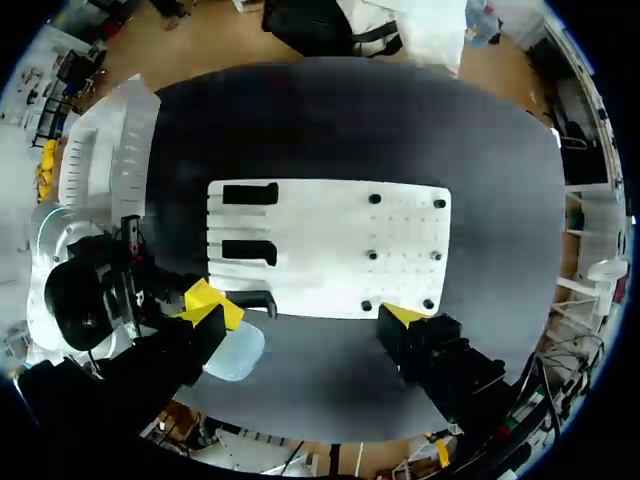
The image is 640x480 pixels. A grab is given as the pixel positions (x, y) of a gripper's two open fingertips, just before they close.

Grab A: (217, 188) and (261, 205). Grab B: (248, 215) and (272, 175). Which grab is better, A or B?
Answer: B

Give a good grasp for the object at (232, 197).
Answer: [[253, 214], [254, 177]]

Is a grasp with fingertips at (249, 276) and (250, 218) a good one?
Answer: Yes

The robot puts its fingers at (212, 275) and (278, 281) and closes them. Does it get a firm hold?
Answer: No

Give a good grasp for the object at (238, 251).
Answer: [[253, 230], [253, 266]]

